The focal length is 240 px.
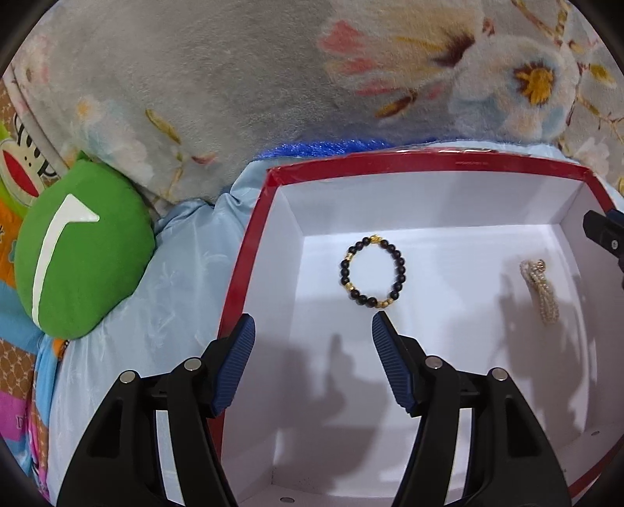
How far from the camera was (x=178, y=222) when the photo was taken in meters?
0.37

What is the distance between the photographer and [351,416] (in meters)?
0.15

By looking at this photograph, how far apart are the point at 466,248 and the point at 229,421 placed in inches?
9.49

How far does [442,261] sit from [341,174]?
12.3 centimetres

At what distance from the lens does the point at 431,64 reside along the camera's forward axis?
0.551 ft

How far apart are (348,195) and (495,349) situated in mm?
189

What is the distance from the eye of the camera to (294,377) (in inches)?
7.08

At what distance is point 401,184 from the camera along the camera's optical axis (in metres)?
0.19

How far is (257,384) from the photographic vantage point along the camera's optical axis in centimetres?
14.3

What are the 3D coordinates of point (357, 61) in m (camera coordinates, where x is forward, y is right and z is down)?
(0.182, 0.045, -0.193)

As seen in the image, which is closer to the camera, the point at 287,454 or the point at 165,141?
the point at 287,454

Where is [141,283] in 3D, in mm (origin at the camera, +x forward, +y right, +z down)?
(291, -253, 45)

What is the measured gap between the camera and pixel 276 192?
0.20 m

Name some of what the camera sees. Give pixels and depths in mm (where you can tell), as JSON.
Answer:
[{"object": "pearl bracelet", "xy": [541, 291]}, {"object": "green cushion", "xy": [78, 250]}, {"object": "red-rimmed box", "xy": [429, 162], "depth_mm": 166}]

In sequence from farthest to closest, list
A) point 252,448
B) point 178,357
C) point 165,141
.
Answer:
1. point 165,141
2. point 178,357
3. point 252,448

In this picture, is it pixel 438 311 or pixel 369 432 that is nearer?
pixel 369 432

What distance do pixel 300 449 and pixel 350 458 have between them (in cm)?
3.9

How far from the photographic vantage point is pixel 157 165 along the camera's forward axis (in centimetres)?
29.7
